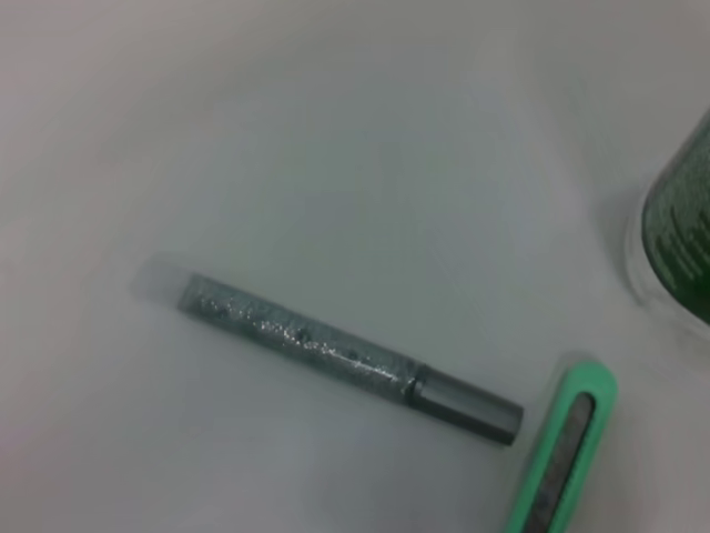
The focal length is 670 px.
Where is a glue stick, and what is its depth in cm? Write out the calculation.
Pixel: (334, 350)
Edges: (184, 291), (519, 427)
Size in the image = √((519 - 184)² + (427 - 291)²) = 362 px
Physical size ≈ 11.4 cm
Depth = focal length × physical size / size in the image = 670 × 11.4 / 362 = 21.1 cm
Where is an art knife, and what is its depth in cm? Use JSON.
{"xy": [560, 450], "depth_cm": 20.0}
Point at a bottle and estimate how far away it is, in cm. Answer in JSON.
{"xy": [682, 233], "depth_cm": 16.6}
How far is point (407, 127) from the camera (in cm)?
23.7
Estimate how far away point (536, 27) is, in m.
0.244
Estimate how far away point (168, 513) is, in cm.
20.5
